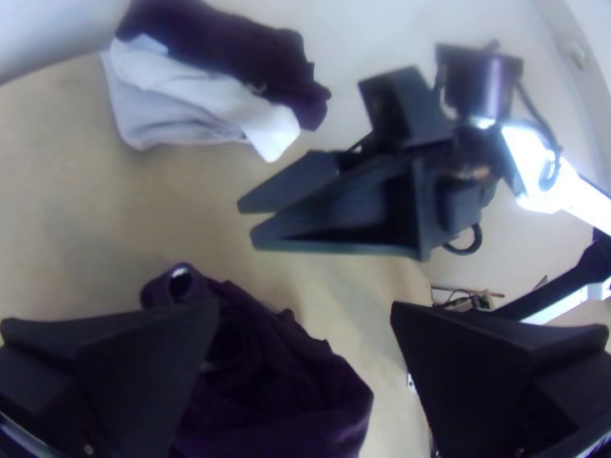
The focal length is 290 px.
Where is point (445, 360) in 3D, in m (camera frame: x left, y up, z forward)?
(-0.039, -0.036, 0.068)

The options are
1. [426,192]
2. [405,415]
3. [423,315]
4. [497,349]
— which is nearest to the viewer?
[497,349]

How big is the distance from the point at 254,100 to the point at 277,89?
5.1 centimetres

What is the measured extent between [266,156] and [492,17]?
1.03 m

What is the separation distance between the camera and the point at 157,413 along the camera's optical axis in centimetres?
6.1

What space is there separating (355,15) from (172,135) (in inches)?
36.99

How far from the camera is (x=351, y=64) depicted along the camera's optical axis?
0.99 meters

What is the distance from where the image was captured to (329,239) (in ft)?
0.44

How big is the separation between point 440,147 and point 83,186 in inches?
10.91

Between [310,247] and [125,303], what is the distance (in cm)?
15.2

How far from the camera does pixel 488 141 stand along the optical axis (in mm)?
175

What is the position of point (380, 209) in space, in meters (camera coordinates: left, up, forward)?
(-0.036, 0.009, 0.137)

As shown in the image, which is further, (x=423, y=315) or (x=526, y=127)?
(x=526, y=127)

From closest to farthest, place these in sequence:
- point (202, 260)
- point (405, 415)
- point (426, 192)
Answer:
point (426, 192)
point (202, 260)
point (405, 415)

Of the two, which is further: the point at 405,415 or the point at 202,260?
the point at 405,415

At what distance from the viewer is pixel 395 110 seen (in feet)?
0.55

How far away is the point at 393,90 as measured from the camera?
16.1cm

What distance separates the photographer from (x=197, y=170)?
30.6 centimetres

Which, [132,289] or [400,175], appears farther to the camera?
[132,289]

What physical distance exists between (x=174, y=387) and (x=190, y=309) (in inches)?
0.98

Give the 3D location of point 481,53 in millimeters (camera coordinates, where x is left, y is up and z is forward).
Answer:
(-122, 122, 148)

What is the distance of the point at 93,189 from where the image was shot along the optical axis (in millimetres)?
202

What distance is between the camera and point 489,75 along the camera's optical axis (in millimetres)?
153
